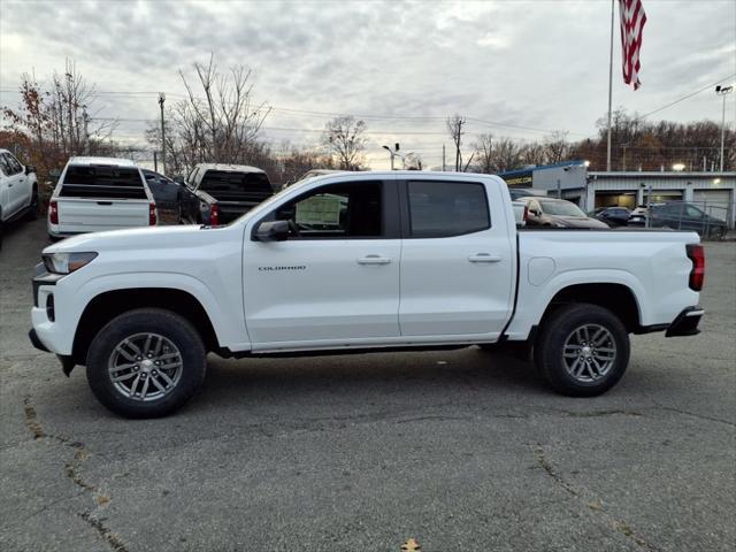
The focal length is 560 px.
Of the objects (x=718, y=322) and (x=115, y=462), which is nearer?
(x=115, y=462)

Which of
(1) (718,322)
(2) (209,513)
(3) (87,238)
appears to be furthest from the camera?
(1) (718,322)

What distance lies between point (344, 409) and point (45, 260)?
8.71 ft

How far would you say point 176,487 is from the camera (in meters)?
3.33

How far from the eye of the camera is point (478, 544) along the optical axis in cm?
280

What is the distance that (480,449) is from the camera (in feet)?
12.8

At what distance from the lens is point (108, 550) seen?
8.92 ft

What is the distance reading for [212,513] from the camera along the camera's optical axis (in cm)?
304

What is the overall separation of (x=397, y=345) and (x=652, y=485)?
2.12 metres

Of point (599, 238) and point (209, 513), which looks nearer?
point (209, 513)

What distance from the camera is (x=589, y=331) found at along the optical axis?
498 centimetres

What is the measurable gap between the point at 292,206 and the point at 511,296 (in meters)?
2.00

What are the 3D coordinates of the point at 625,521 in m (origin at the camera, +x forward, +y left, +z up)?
(3.03, -1.40, -1.34)

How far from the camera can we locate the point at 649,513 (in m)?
3.11

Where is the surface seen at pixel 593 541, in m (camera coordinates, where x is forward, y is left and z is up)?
(2.84, -1.16, -1.36)

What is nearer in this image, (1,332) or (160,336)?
(160,336)

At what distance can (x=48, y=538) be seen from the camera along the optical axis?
9.18 ft

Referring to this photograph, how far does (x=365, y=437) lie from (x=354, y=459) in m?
0.36

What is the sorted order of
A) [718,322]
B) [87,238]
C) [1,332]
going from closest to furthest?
[87,238] < [1,332] < [718,322]

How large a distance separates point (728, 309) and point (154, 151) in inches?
1723

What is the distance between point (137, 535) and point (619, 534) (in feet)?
8.19

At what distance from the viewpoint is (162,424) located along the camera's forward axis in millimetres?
4234

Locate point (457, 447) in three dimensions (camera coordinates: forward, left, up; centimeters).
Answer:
(389, -62, -121)
